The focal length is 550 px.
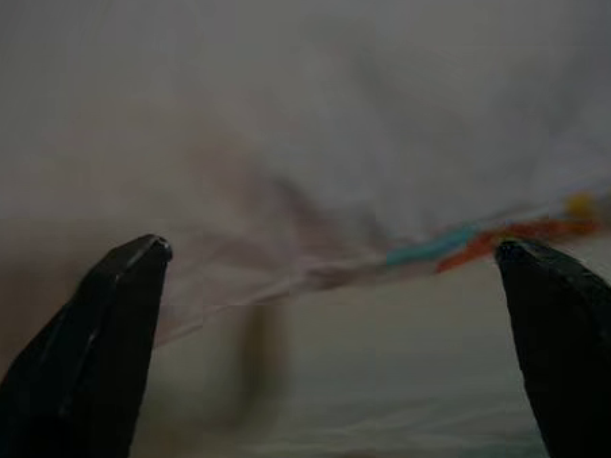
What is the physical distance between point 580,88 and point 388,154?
0.236ft

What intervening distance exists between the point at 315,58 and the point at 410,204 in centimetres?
6.7

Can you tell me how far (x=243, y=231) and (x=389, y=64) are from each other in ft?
0.240

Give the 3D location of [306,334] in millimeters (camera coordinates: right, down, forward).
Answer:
(0, 51, 269)

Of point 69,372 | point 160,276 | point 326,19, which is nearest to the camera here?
point 69,372

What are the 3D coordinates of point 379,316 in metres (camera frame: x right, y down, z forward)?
(0.036, 0.043, 0.274)

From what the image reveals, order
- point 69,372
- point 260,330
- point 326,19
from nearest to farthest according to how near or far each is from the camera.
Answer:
point 69,372
point 326,19
point 260,330

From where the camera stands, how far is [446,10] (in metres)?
0.168

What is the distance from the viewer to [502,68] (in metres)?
0.178

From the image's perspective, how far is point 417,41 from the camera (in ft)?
0.557

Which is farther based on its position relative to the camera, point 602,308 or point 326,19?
point 326,19

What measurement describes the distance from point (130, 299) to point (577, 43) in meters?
0.164

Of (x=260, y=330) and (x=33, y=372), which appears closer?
(x=33, y=372)

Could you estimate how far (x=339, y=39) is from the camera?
0.168 m

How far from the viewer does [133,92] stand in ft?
0.544

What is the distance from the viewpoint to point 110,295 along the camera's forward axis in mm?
83

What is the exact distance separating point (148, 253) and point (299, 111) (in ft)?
0.279

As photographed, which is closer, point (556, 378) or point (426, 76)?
point (556, 378)

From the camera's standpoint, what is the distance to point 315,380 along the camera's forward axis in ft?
0.927

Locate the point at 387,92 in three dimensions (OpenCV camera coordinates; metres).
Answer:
(0.026, -0.044, 0.175)

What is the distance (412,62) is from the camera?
17.2 cm

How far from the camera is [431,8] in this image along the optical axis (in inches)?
6.58

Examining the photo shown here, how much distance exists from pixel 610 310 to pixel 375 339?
0.663 feet
